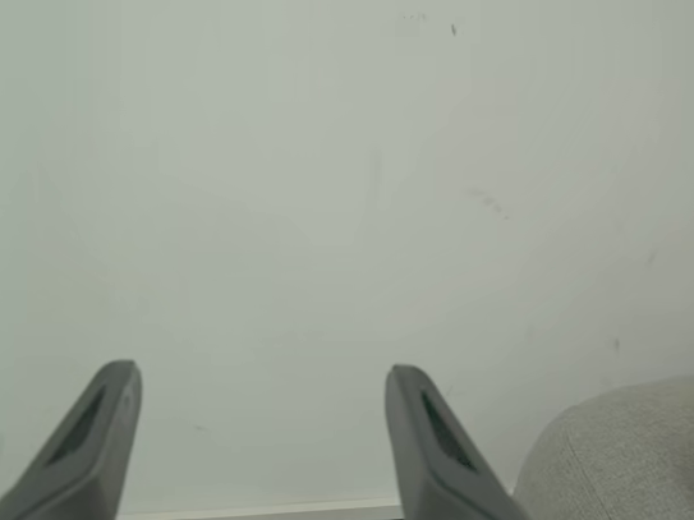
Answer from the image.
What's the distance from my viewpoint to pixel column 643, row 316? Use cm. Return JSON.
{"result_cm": 69.7}
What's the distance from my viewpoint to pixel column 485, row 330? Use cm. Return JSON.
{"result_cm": 70.3}
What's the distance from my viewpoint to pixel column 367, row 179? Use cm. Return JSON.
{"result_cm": 65.7}
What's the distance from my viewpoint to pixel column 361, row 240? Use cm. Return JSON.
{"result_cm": 67.5}
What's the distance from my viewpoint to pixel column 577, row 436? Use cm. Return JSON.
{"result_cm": 44.7}
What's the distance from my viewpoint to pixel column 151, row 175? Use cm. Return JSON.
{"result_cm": 65.4}
